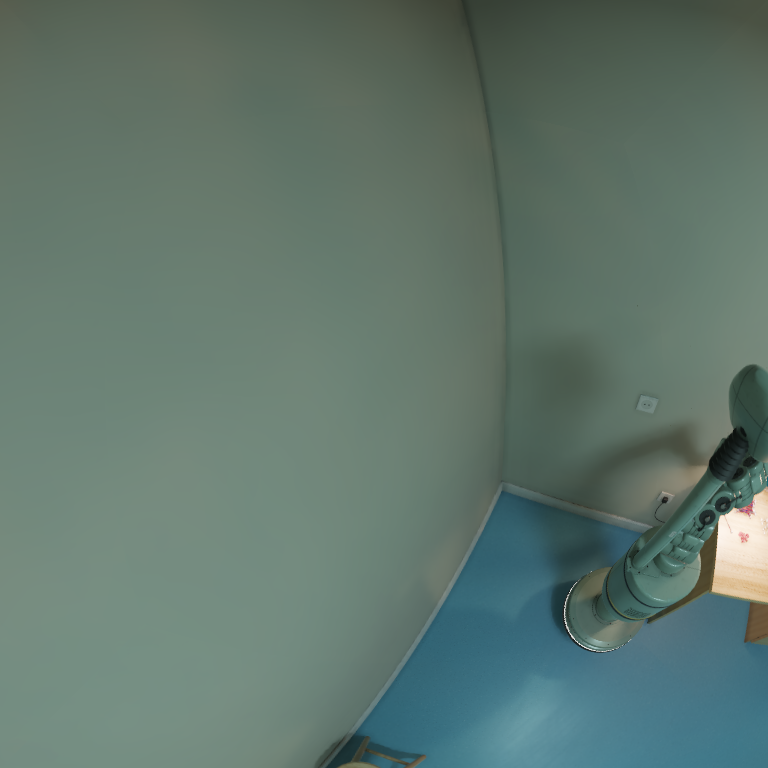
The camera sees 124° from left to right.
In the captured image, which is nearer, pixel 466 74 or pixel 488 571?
pixel 466 74

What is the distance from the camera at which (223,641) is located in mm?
461

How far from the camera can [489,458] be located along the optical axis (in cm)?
165.4

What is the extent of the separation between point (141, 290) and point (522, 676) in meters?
2.094

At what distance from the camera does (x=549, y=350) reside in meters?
1.321

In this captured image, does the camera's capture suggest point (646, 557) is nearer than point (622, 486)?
Yes

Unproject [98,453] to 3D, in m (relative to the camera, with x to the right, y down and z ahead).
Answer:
(-0.295, 0.072, 0.279)

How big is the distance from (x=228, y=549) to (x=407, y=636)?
136.0cm

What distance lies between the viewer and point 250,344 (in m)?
0.425

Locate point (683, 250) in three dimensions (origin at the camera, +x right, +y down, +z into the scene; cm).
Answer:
(91.8, -40.9, 76.0)

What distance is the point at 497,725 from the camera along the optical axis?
1107mm

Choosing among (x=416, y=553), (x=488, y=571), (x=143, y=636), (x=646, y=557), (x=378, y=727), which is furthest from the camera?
(x=488, y=571)

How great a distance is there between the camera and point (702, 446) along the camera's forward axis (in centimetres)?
109.6

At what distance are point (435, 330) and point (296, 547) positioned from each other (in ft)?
1.881

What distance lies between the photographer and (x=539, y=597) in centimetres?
158.3

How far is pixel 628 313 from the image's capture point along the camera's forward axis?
1016mm

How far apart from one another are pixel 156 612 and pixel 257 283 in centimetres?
47.4

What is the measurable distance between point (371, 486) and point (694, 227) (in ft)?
3.852

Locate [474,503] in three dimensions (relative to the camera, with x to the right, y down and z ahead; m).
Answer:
(0.445, 0.587, 1.641)

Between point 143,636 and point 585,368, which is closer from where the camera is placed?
point 143,636

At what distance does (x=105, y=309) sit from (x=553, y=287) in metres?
1.265

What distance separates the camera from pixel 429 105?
60.5 cm

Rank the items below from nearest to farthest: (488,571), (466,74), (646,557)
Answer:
1. (466,74)
2. (646,557)
3. (488,571)
